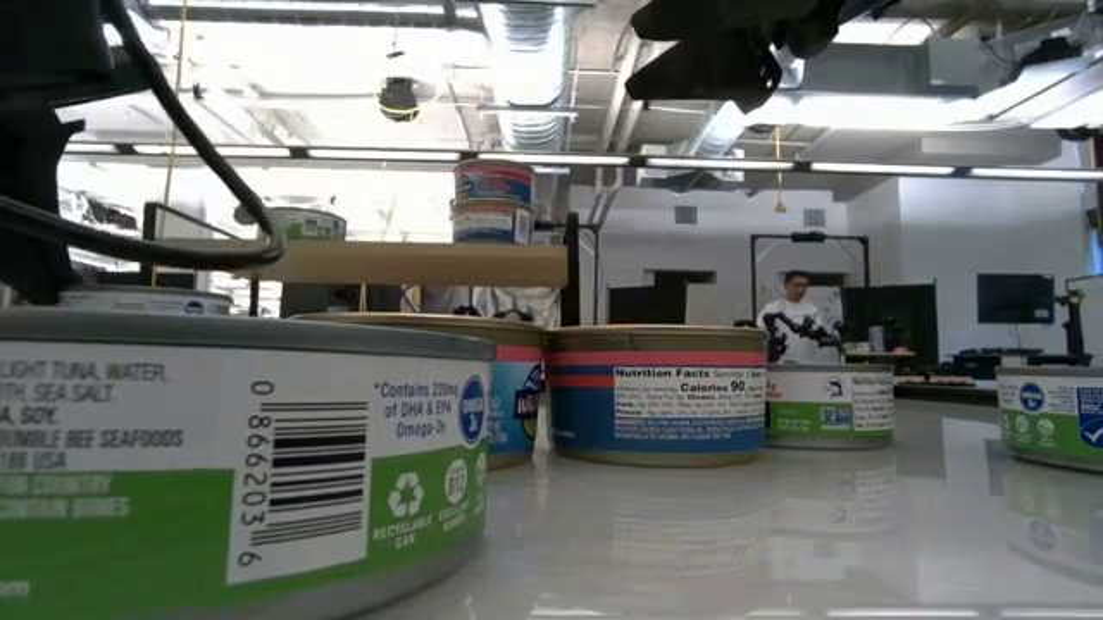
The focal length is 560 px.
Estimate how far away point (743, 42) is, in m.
0.324
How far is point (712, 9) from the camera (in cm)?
24.7
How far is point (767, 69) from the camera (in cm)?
34.1
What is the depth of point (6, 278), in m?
0.242
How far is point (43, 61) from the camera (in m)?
0.192
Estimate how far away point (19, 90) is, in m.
0.187
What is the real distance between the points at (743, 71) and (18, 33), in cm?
31.9
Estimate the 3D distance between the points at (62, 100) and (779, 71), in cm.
37.9
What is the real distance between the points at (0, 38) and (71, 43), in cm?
2.3
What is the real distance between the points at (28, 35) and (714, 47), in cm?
30.5
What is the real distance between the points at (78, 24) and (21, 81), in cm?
2.9
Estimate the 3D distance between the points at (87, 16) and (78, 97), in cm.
9.4
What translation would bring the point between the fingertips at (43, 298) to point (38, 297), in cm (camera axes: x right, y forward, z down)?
0.4, -0.7, -0.1
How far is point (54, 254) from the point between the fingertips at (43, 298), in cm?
2.2
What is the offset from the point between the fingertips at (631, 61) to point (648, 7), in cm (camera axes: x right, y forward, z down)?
0.3, -3.4, -0.9
